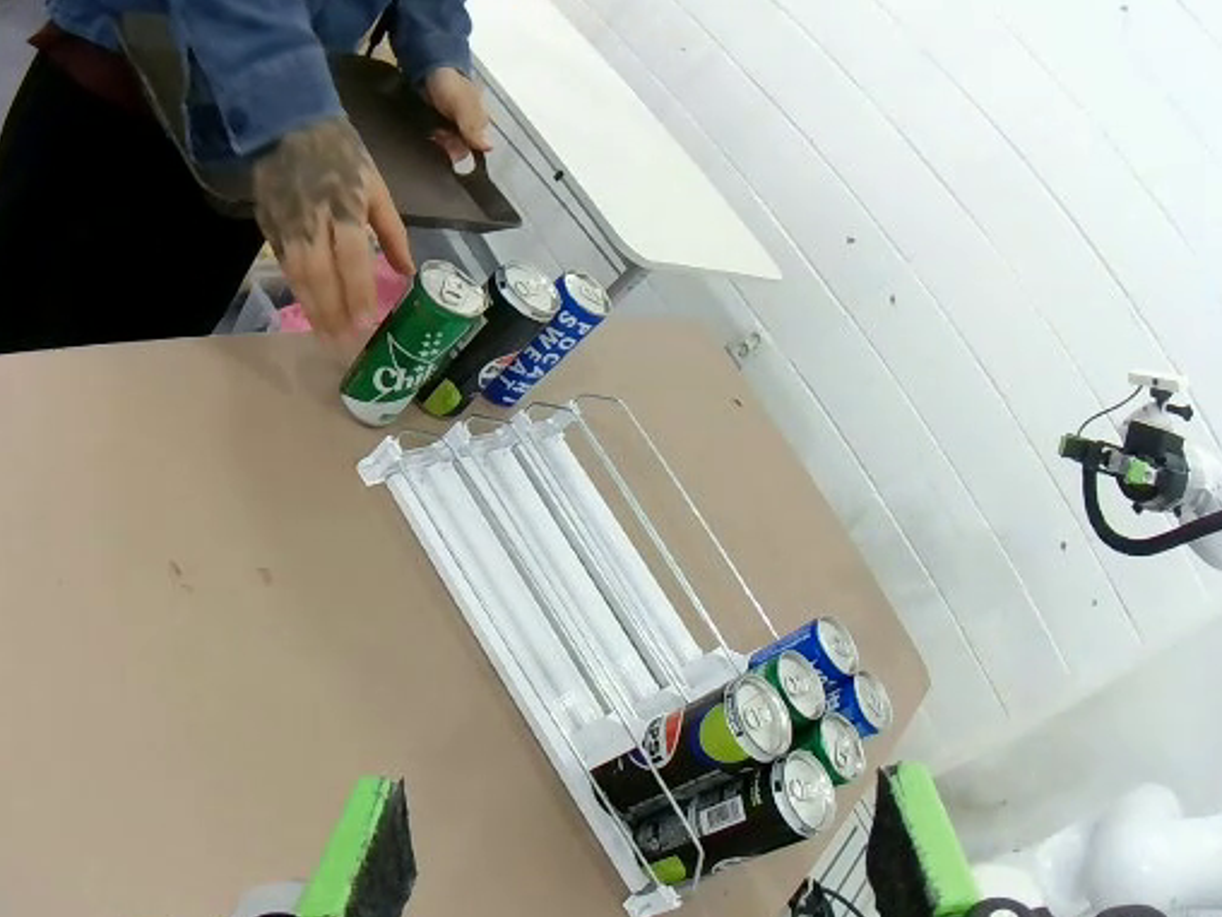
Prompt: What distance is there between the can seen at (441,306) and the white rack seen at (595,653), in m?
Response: Around 0.283 m, point to point.

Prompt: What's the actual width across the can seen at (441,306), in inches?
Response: Around 1.9 in, I'd say.

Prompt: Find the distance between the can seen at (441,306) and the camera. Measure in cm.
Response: Somewhere near 56.0 cm.

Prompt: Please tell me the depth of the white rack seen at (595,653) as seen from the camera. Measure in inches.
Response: Somewhere near 25.9 in.

